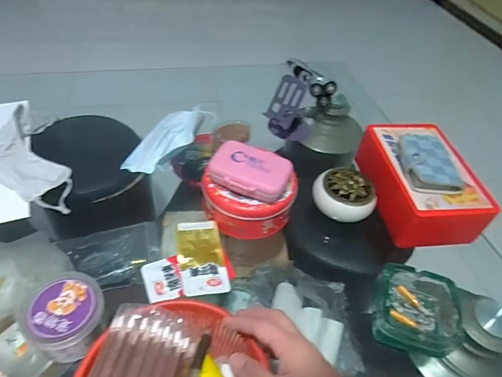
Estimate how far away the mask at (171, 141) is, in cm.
65.4
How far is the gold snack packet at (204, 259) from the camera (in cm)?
48.7
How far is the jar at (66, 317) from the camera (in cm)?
39.1
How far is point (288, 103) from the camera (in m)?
0.652
